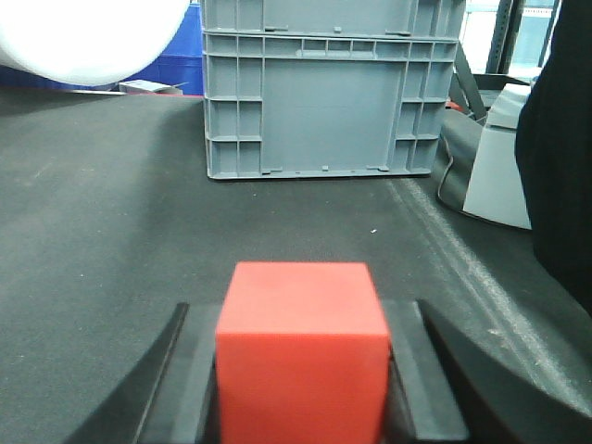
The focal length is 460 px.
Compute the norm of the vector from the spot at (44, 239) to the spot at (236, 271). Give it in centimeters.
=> 55.4
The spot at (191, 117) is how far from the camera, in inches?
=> 42.4
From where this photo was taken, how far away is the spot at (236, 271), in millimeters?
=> 111
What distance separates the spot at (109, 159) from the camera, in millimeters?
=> 826
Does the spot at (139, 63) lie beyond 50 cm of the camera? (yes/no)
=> yes
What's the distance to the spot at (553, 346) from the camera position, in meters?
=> 0.457
